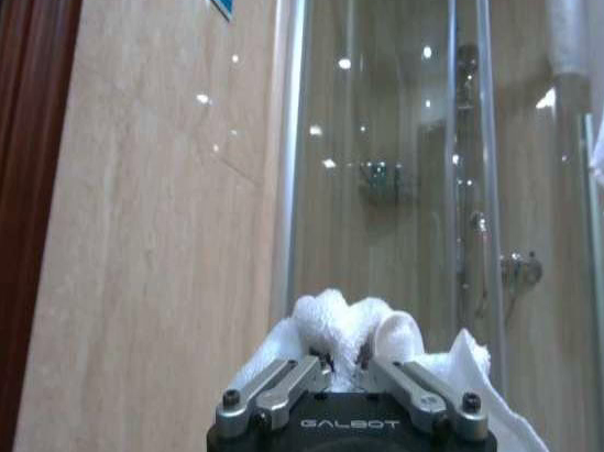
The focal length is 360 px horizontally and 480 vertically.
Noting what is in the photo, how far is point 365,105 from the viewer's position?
0.886 m

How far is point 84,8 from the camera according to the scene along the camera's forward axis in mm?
451

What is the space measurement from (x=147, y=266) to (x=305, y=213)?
0.402m

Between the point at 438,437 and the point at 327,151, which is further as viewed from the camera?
the point at 327,151

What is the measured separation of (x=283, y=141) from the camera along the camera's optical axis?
0.873 meters

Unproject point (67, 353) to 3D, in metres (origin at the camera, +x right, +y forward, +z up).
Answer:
(-0.273, 0.427, -0.112)

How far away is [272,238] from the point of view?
0.831 meters

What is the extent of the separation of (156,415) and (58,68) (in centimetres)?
37.1

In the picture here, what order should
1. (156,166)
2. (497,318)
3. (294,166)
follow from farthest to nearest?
(294,166), (497,318), (156,166)

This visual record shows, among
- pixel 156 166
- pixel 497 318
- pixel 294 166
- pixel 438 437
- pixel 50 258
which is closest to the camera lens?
pixel 438 437

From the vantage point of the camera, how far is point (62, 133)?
0.414 m

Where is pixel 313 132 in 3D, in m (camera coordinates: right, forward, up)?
(0.029, 0.891, 0.173)

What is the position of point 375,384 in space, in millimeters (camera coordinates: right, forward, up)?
(33, 157, -53)

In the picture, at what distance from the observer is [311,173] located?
87.0cm

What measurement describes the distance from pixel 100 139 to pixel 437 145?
2.022ft

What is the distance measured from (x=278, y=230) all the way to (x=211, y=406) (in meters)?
0.321

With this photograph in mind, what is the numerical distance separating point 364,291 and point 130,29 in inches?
22.22

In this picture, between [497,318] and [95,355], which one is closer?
[95,355]

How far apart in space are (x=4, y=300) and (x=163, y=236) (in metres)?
0.212

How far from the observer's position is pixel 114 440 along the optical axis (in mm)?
479

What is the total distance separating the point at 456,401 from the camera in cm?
12.4

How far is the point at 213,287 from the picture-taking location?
25.72 inches
